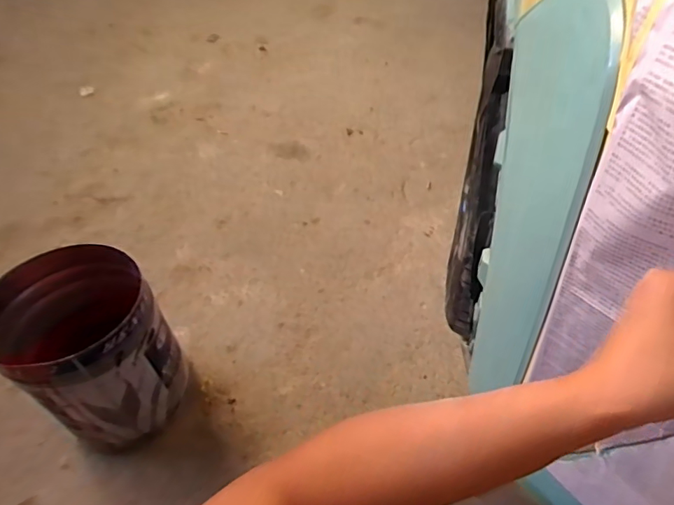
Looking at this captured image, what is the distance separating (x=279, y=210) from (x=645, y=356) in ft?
4.407

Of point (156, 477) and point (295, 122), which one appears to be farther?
point (295, 122)

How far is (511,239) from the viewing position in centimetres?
57.3

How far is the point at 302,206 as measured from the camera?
1.576 m

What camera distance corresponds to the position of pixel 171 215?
1.583 metres

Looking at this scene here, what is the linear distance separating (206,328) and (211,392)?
173mm

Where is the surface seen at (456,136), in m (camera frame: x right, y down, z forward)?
(0.451, -0.439, 1.752)

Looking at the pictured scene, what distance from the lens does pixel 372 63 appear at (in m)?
2.225

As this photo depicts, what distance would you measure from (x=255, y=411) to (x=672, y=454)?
33.36 inches

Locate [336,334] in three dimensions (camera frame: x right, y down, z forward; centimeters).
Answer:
(0.0, 20.5, 118.8)

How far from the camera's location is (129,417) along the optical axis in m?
0.937

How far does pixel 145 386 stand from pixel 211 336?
279mm

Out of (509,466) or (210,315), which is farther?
(210,315)

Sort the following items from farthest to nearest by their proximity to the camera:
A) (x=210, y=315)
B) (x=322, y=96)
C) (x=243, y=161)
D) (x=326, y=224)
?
(x=322, y=96), (x=243, y=161), (x=326, y=224), (x=210, y=315)

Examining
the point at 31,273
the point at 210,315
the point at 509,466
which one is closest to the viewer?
the point at 509,466

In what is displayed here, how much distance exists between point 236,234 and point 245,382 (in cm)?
51.0

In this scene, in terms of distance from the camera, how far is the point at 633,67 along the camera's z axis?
31.0 cm

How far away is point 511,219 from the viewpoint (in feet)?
1.854

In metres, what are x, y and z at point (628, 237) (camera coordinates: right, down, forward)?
(0.207, -0.011, 0.320)

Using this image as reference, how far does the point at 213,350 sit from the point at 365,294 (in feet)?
1.342

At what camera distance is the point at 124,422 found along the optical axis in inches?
36.94

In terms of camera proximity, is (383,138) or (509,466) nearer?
(509,466)

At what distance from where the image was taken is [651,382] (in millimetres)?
245
